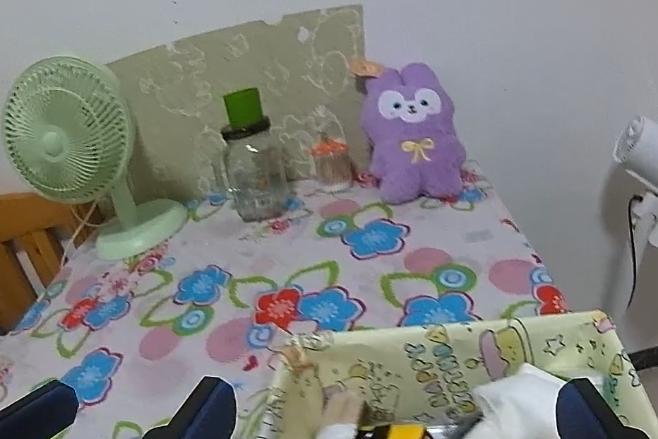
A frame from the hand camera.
To pick up the purple plush bunny at pixel (407, 109), how wide is it across (cm)? Round it. Digits only.
12
I want to know how far the yellow cartoon-print fabric bin at pixel (411, 374) is from the camera. I need it in cm. Round it. Digits only.
26
Checking: how far is the green desk fan at pixel (66, 119) from my camera right now (cm)? Round it. Digits only.
42
